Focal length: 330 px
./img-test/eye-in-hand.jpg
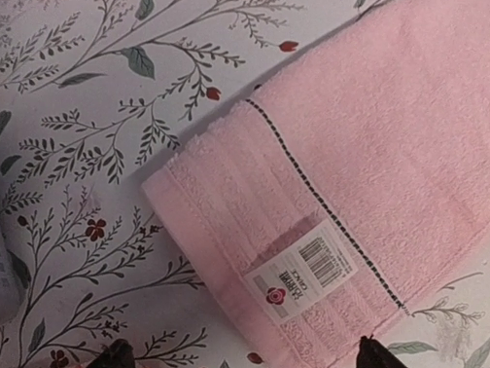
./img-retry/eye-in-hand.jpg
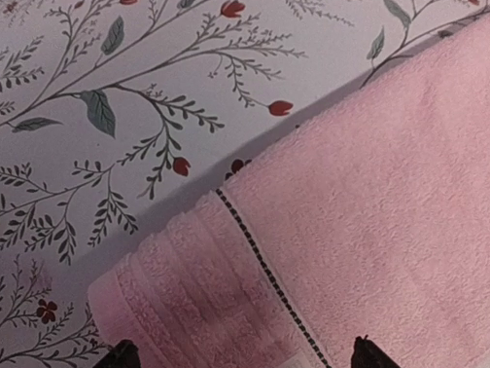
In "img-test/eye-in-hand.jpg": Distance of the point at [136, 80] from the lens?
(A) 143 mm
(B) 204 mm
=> (B) 204 mm
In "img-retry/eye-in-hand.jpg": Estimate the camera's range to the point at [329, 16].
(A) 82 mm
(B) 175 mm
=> (B) 175 mm
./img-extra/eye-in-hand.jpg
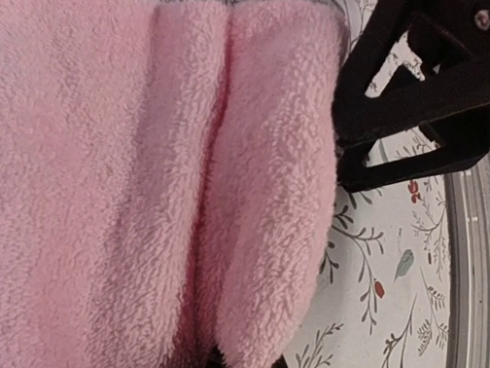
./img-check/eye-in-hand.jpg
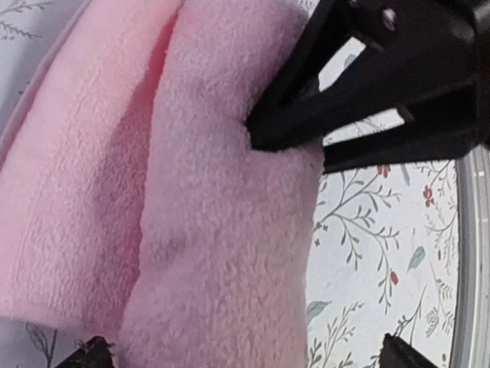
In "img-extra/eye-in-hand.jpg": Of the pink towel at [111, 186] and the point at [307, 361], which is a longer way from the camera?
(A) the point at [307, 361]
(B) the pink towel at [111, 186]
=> (A) the point at [307, 361]
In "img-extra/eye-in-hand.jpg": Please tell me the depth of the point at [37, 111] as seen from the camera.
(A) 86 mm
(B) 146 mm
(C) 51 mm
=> (A) 86 mm
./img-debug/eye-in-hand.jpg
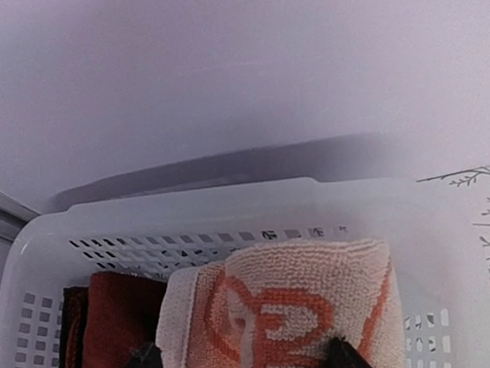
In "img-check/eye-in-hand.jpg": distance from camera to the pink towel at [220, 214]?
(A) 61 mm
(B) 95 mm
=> (B) 95 mm
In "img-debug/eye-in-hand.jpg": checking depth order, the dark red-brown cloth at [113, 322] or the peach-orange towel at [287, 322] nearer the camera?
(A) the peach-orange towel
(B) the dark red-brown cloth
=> (A) the peach-orange towel
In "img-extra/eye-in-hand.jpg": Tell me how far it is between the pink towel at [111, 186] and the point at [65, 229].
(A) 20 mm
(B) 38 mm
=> (A) 20 mm
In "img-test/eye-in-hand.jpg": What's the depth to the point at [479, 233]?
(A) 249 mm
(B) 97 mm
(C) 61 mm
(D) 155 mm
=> (D) 155 mm
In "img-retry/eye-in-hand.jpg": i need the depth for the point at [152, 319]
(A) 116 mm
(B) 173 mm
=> (A) 116 mm
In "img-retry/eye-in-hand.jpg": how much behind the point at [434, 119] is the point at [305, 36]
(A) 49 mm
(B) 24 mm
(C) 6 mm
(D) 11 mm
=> (B) 24 mm
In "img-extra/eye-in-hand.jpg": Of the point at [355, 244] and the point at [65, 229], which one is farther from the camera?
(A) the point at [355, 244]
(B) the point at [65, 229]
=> (A) the point at [355, 244]
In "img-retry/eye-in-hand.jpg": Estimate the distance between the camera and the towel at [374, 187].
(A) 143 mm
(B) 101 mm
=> (A) 143 mm
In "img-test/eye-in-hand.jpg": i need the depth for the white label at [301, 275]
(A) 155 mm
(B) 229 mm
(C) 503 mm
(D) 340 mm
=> (A) 155 mm
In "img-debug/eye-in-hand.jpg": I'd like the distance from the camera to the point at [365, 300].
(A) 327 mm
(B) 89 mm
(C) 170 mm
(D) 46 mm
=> (B) 89 mm
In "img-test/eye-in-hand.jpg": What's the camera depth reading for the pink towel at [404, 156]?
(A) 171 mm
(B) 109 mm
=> (A) 171 mm
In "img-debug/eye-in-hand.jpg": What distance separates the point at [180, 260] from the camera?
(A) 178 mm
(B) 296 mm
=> (A) 178 mm
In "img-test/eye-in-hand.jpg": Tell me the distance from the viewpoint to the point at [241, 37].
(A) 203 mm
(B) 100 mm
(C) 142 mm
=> (A) 203 mm
